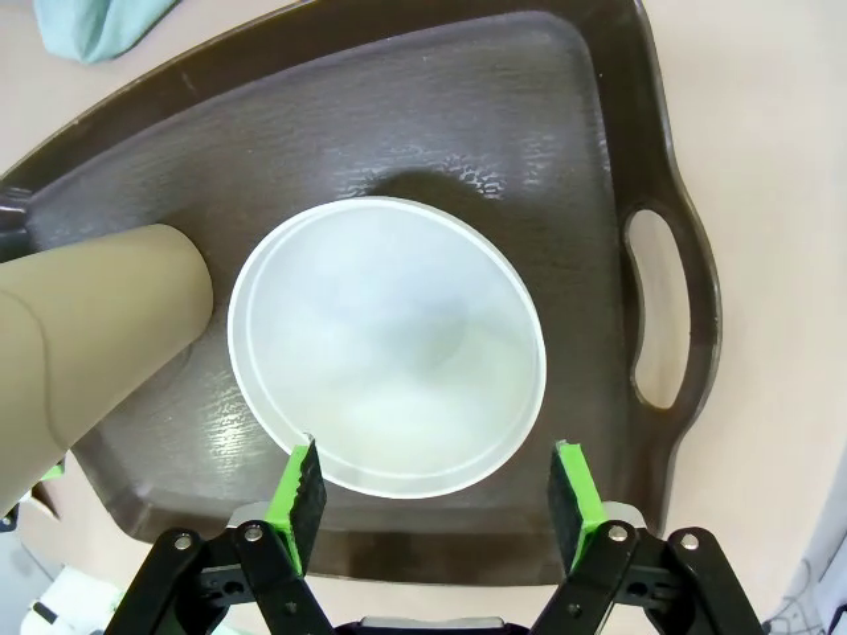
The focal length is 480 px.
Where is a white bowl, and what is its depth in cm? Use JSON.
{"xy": [384, 330], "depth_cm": 21.2}
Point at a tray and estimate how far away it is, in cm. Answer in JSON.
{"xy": [512, 115], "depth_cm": 17.0}
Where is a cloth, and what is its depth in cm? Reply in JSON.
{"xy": [86, 32], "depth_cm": 17.4}
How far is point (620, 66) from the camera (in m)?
0.15
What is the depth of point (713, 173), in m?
0.16
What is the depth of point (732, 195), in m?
0.17
